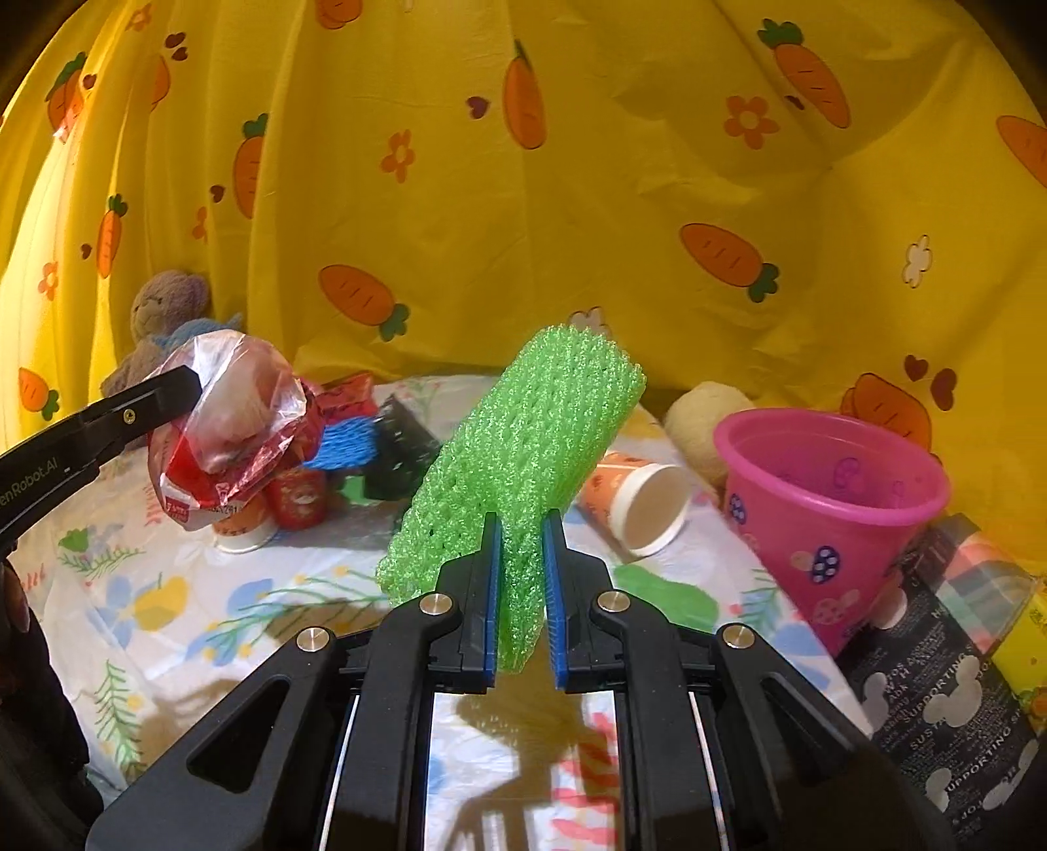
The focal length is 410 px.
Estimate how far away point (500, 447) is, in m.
0.13
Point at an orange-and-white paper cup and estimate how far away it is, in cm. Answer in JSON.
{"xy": [638, 497], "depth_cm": 26.5}
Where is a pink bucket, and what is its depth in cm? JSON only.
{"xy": [826, 468], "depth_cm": 36.6}
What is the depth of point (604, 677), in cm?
6.4
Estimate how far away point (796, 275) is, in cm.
48.3
